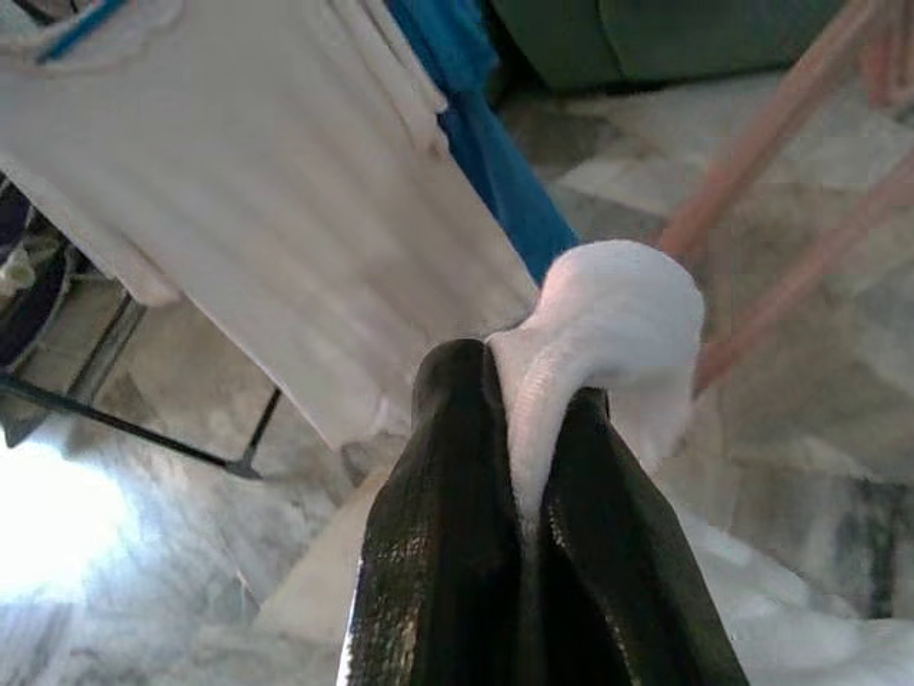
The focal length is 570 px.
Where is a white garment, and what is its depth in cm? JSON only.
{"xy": [236, 153], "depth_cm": 60.7}
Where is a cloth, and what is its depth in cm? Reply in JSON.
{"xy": [446, 32], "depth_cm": 62.5}
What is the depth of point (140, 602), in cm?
104.6
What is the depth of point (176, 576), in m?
1.038
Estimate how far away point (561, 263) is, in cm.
9.7
